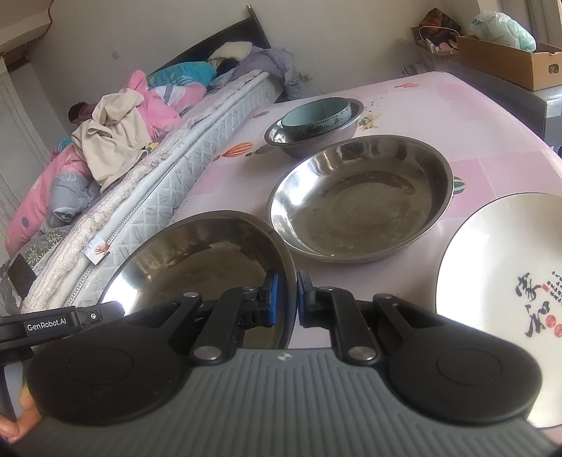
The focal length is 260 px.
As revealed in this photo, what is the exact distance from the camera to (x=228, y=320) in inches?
2.84

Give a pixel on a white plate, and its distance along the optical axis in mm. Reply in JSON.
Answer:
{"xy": [502, 281], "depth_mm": 147}

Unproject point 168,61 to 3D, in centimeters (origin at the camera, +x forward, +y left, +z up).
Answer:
(186.7, 102.6, 135.6)

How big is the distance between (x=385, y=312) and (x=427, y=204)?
18.4 centimetres

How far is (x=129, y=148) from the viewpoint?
0.87m

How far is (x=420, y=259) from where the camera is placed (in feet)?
0.66

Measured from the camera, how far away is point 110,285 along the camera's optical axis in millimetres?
186

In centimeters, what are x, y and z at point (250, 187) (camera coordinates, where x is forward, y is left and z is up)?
(40.8, 5.3, 4.3)

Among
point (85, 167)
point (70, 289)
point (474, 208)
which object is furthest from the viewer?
point (85, 167)

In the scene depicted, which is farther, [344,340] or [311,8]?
[311,8]

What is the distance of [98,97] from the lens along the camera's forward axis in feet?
7.27

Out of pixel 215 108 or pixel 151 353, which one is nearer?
pixel 151 353

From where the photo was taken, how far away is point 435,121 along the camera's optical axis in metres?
0.35

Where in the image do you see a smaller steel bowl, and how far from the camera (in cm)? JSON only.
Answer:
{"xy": [310, 142], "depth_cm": 35.1}

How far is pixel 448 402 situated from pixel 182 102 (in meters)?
1.43

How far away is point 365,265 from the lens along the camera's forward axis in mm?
221

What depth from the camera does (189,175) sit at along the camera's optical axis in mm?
853

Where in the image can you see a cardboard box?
(509, 63)

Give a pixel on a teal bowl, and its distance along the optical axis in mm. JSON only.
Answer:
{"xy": [316, 112], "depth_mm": 430}

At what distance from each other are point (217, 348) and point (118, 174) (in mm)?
896

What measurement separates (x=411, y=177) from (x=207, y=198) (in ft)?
1.06
